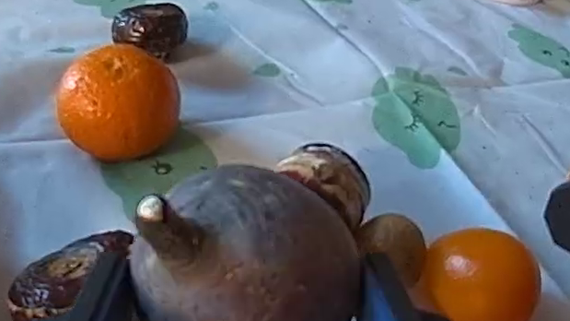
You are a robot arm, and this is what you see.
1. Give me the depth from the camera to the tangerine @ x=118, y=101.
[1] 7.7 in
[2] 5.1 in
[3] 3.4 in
1
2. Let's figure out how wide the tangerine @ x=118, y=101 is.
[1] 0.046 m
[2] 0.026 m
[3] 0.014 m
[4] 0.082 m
1
